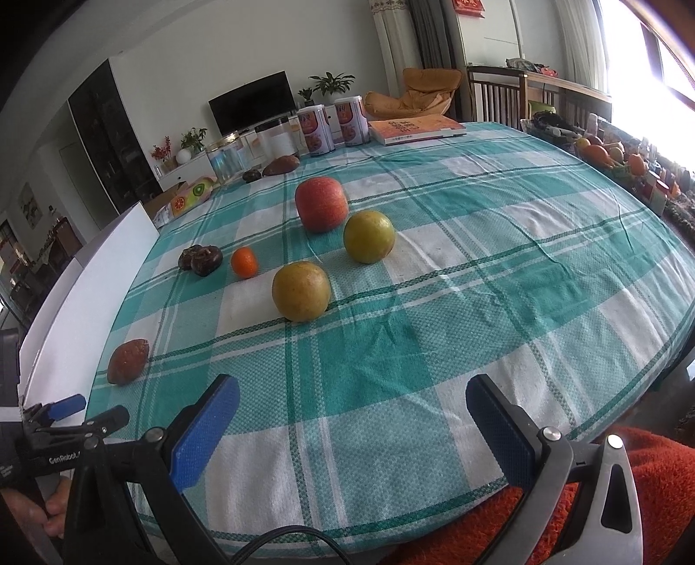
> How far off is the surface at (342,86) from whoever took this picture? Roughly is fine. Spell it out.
Two thousand one hundred forty-five millimetres.
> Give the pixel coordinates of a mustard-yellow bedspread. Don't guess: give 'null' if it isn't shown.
null
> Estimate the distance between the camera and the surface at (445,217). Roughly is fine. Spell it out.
Two hundred ninety millimetres.
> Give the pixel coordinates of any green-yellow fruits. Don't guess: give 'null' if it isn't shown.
(301,291)
